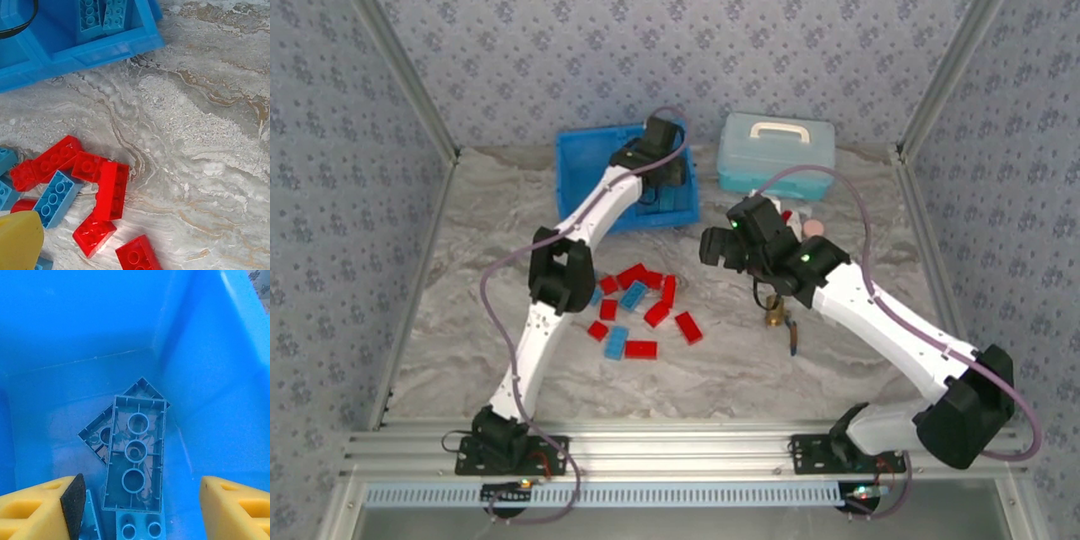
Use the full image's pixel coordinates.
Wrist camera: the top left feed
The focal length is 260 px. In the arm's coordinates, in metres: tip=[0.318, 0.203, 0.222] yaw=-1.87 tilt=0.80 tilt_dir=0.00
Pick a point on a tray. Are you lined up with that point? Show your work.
Tray: pixel (53, 55)
Spot straight below the gripper: (226, 210)
Offset right in the picture ≈ -0.193 m
Offset up in the picture ≈ 0.192 m
Picture right, in the arm's axes = (cos(yaw), sin(yaw)) = (cos(-1.87), sin(-1.87)) = (-0.295, -0.956)
Picture up, in the arm's axes = (-sin(yaw), cos(yaw)) = (0.956, -0.295)
Move = offset right × picture right + offset up × picture up = -0.193 × (-0.295, -0.956) + 0.192 × (0.956, -0.295) = (0.240, 0.128) m
New position = tip + move = (0.318, 0.203) + (0.240, 0.128) = (0.558, 0.331) m
Length of the move = √(0.240² + 0.128²) = 0.272 m
Lined up (within 0.02 m)? 0.272 ≥ 0.02, so no
